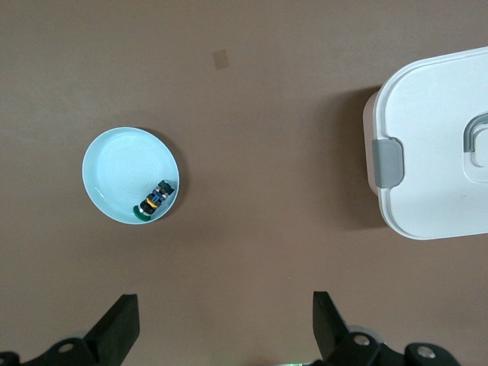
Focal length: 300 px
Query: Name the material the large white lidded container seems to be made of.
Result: Plastic
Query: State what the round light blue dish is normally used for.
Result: Serving or holding food
Query: How far forward, along the gripper's axis, is the box located at x=438, y=144 from the tips of the jaws? (in m) Format: JSON
Result: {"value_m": 0.219}
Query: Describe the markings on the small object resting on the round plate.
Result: It has bands of black, blue, yellow and white, with green at one end.
